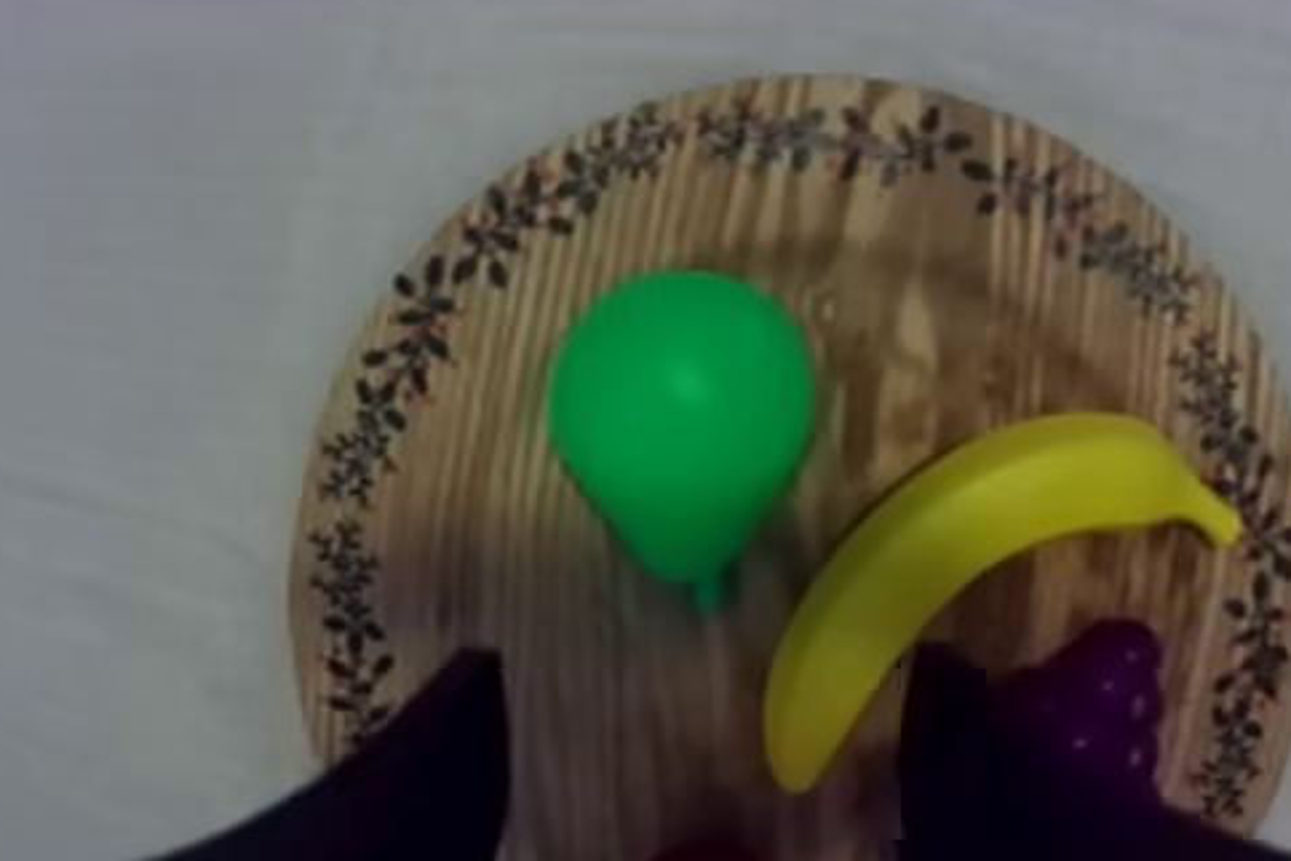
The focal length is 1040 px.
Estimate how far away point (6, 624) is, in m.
0.339
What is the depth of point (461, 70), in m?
0.317
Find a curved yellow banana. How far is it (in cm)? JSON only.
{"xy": [968, 560], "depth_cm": 27.2}
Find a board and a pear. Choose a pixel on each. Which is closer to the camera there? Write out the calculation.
Board: pixel (364, 493), depth ≈ 31.3 cm
Pear: pixel (685, 413), depth ≈ 25.4 cm
Compare the depths: 25.4 < 31.3
Closer to the camera: pear
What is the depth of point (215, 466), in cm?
32.9
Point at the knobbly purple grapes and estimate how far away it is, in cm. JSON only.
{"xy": [1110, 709], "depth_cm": 27.2}
